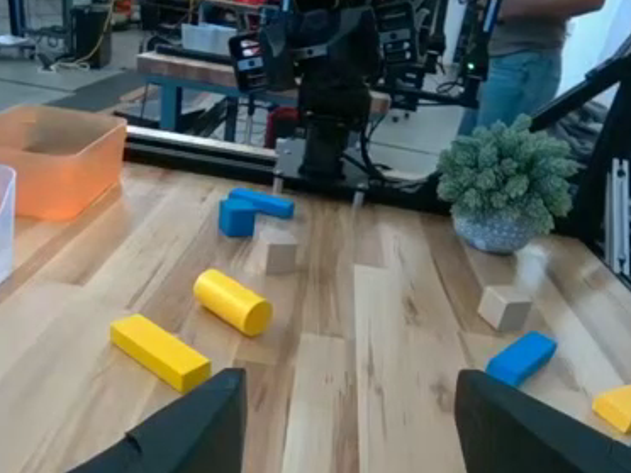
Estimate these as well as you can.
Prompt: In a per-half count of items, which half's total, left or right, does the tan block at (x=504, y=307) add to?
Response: right

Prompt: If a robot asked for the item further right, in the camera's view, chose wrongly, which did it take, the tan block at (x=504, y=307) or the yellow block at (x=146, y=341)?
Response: the yellow block

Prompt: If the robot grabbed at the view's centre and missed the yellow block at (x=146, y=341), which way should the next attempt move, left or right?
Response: left

